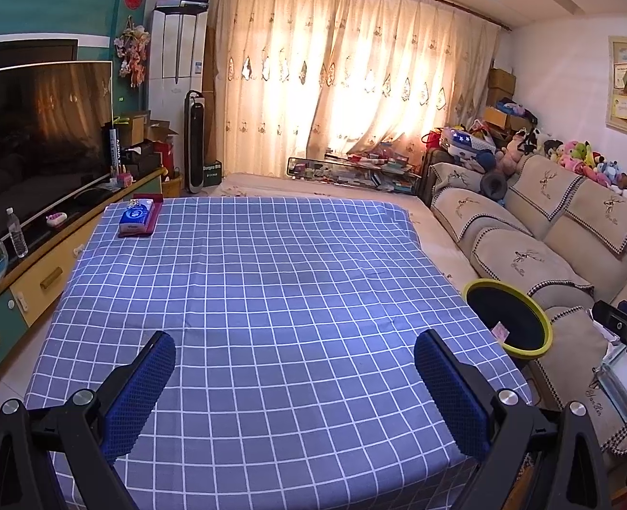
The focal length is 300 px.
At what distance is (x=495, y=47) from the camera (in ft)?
6.929

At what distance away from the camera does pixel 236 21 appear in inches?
85.41

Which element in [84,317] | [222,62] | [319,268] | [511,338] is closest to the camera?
[84,317]

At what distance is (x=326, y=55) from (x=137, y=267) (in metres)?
2.837

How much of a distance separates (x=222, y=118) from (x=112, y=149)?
1377 mm

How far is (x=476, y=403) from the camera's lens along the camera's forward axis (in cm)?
6.6

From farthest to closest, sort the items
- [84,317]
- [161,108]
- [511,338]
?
[161,108]
[511,338]
[84,317]

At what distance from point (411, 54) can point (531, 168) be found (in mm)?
1578

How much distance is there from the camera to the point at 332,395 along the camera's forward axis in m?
0.270

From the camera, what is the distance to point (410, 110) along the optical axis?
2637 mm

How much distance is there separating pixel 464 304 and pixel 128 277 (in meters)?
0.514

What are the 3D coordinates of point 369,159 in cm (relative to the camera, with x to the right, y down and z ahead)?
(55.5, -93.0, 275.6)

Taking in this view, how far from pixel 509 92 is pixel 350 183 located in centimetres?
205.5

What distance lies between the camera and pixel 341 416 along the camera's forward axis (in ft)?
0.819

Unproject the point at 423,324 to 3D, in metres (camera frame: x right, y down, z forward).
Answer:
(0.151, 0.094, 0.377)

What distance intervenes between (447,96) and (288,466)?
128.57 inches

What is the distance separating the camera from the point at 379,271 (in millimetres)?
475

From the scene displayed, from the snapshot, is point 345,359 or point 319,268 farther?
point 319,268

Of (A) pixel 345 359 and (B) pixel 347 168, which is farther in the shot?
(B) pixel 347 168

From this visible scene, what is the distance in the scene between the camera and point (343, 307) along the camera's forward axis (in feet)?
1.277

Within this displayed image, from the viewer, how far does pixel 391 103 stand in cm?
261.5

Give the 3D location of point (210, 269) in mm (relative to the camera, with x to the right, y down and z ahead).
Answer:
(-152, 21, 418)
